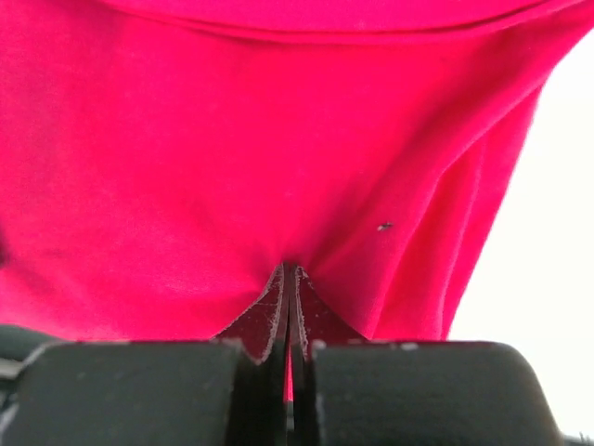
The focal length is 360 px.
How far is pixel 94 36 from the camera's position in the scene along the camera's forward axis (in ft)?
0.423

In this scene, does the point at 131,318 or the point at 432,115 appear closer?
the point at 432,115

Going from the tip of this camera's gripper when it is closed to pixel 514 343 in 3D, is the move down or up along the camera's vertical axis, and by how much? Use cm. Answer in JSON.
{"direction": "down", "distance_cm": 3.2}

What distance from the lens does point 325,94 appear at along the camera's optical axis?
5.09 inches

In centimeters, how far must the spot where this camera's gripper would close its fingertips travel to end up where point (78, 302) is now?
9.3

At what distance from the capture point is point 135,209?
0.145 m

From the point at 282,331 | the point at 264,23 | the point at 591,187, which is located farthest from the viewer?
the point at 591,187

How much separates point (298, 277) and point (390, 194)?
4.6 centimetres

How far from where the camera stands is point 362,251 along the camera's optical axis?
5.57 inches

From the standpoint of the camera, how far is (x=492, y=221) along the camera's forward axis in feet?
0.474

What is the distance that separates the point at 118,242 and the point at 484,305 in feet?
0.517

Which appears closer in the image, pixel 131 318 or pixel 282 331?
pixel 282 331

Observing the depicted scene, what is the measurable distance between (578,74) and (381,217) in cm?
9.1

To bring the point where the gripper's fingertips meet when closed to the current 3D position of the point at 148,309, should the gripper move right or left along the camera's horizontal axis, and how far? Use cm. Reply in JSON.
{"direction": "left", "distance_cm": 6.1}

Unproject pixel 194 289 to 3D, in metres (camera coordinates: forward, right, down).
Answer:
(0.151, -0.042, 0.027)

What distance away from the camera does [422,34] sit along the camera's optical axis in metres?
0.120

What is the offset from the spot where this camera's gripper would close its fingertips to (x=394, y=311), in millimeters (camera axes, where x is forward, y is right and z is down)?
(0, 43, 15)

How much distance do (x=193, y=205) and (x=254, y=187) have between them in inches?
1.01

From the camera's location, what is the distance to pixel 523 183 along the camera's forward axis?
145 millimetres

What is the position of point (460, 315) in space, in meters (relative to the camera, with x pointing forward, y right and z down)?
(0.158, 0.072, 0.040)

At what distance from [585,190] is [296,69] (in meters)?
0.124

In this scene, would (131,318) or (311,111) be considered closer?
(311,111)

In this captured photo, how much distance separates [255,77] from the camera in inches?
5.13

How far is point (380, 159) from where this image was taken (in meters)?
0.135

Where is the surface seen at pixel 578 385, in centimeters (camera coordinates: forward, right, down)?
(16.2, 12.8, 7.3)

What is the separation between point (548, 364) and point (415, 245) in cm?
8.8

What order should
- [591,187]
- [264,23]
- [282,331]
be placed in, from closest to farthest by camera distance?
[282,331]
[264,23]
[591,187]
